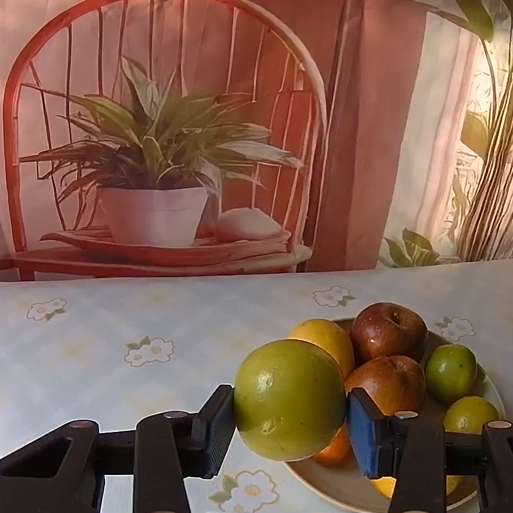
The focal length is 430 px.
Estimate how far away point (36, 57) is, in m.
0.348
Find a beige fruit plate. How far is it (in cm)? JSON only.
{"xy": [343, 486], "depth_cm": 26.4}
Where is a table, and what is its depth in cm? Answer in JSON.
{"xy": [10, 365], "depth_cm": 32.7}
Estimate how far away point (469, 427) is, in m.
0.260
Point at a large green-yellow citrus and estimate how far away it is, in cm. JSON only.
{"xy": [288, 398], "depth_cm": 12.5}
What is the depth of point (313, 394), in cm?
12.7
